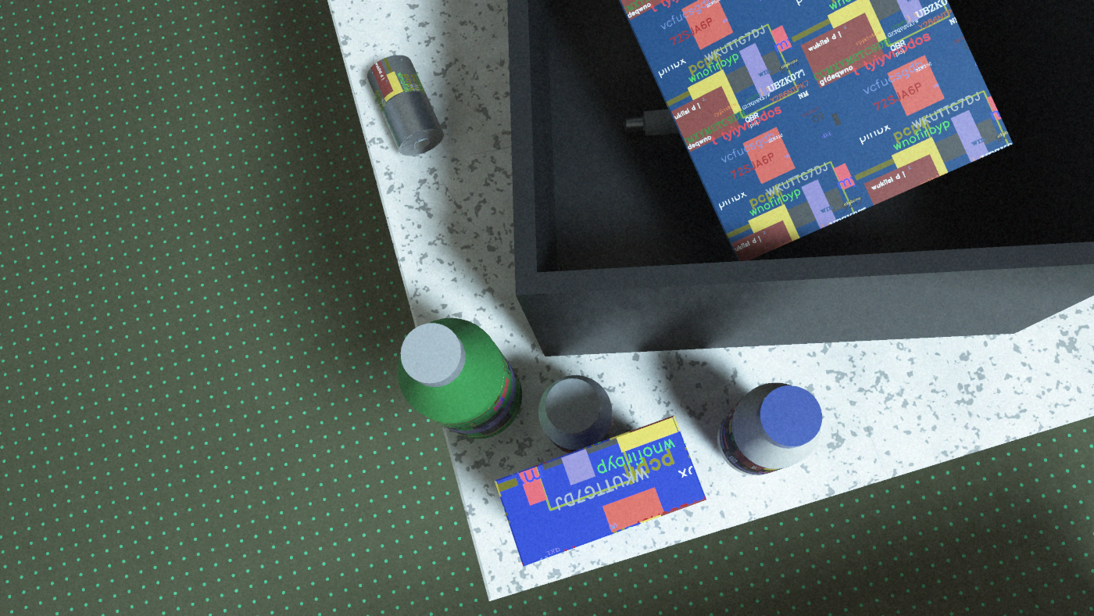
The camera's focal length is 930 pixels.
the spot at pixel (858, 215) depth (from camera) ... 61.1 centimeters.
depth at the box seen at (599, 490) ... 41.8 centimeters.
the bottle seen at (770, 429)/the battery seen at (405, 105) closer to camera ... The bottle.
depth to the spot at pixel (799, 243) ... 61.0 centimeters.
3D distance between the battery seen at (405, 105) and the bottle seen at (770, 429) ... 33.0 centimeters.
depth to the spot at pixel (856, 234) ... 60.8 centimeters.
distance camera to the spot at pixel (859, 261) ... 43.5 centimeters.
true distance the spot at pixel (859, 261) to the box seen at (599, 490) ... 16.2 centimeters.
